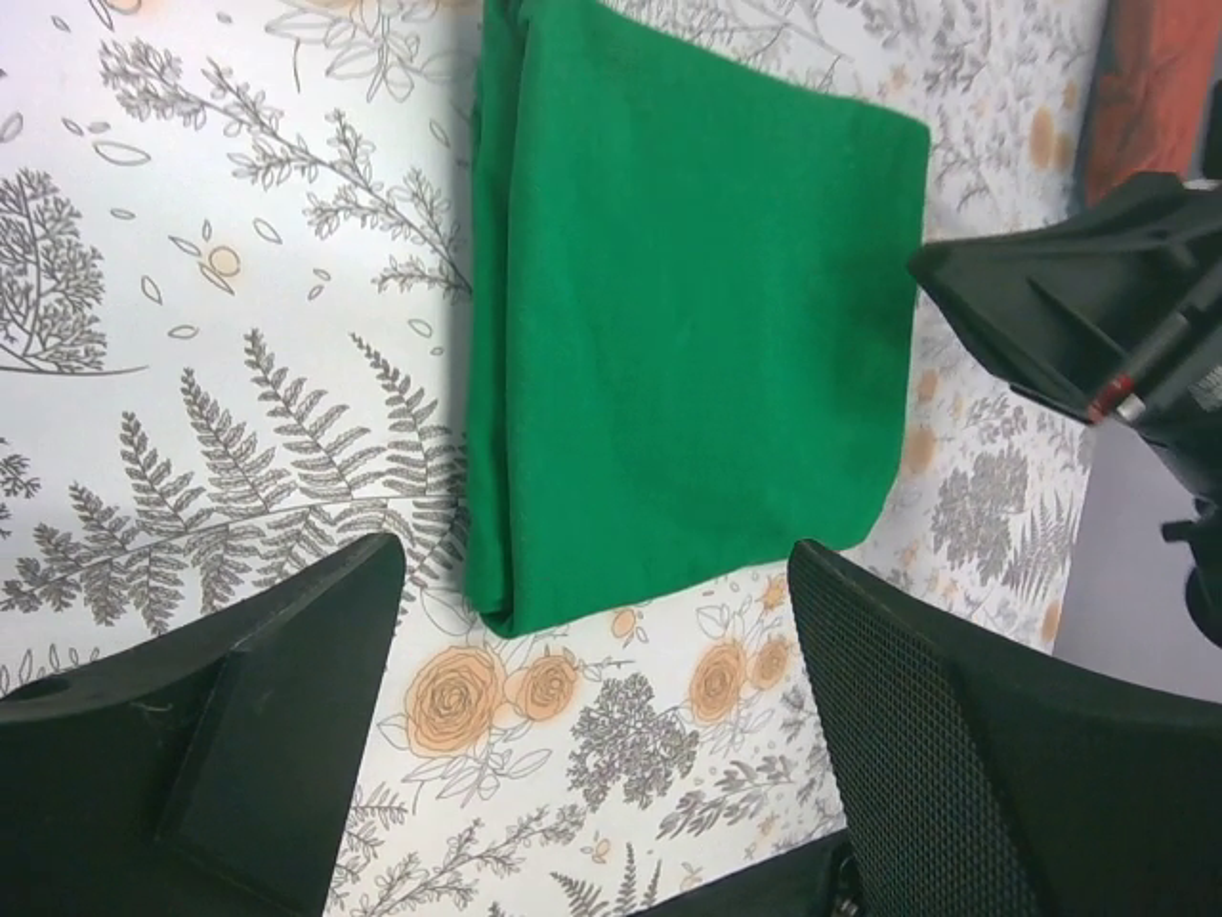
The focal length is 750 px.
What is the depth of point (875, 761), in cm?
10.3
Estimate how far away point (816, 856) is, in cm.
45.0
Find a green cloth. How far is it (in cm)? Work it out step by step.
Pixel: (697, 224)
Endpoints: (690, 586), (703, 53)
Span in the image = √((703 − 690)² + (586 − 53)²) = 533 px
Real span ≈ 19.6 cm
Distance = focal length × real span ÷ span in the image = 750 × 19.6 ÷ 533 = 27.6 cm
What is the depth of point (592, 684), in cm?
30.5
